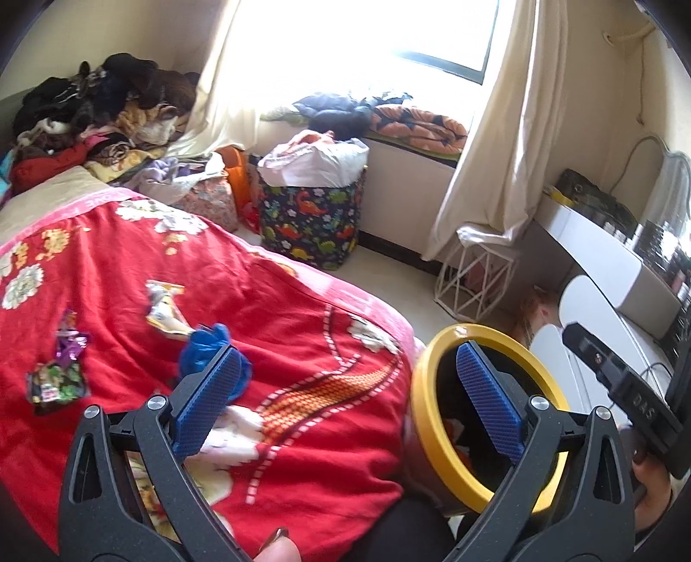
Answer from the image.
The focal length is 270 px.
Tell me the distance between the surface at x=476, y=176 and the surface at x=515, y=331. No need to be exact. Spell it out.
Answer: seven hundred seventy-five millimetres
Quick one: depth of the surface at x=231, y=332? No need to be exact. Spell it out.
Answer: two hundred eighty-two millimetres
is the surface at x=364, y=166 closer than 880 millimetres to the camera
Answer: no
